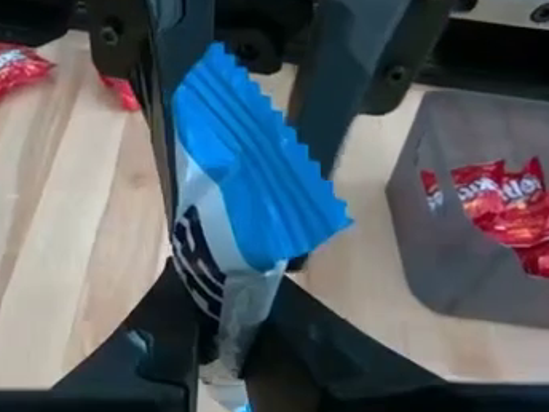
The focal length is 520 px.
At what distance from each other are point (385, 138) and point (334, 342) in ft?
1.362

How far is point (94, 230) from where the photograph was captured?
331 mm

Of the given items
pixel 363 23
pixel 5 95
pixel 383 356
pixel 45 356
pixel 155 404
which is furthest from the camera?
pixel 5 95

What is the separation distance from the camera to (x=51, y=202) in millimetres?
337

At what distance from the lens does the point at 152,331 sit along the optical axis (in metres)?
0.071

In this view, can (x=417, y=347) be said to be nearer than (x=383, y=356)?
No

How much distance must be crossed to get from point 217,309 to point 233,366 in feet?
0.053

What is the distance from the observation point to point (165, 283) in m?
0.090

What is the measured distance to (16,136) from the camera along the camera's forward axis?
36.8 cm

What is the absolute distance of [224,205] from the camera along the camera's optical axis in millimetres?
77

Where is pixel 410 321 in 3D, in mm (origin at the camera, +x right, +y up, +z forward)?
(84, -73, 350)

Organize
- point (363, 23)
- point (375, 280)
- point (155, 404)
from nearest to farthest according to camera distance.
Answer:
point (155, 404) < point (363, 23) < point (375, 280)

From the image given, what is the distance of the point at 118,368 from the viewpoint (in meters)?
0.061

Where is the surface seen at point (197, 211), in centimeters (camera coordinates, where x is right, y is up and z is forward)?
(-1.2, -0.1, 7.8)

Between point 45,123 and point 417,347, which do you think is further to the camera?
point 45,123

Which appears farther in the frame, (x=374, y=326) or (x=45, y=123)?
(x=45, y=123)

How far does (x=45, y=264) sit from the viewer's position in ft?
1.001

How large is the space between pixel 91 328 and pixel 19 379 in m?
0.047

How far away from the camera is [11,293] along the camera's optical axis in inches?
11.27

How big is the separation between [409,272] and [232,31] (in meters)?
0.260

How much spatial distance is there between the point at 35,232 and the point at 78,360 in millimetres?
94

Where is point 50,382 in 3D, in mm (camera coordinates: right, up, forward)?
(-119, -94, 261)
